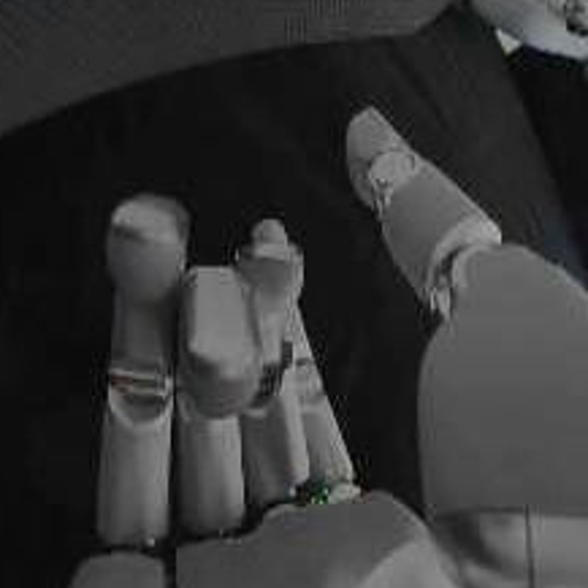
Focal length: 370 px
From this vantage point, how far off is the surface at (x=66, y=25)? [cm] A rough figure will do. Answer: Around 19 centimetres
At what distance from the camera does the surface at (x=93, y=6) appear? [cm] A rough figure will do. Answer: Around 20 centimetres
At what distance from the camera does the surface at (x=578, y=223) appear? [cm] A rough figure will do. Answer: Around 205 centimetres
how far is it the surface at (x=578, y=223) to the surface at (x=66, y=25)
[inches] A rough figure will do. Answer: Around 113 inches
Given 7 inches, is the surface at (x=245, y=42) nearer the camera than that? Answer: No
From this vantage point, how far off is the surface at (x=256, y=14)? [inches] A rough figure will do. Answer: Around 13 inches
